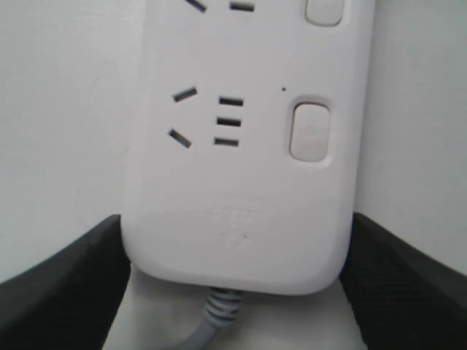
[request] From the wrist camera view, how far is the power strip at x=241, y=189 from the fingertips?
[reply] 2.7 cm.
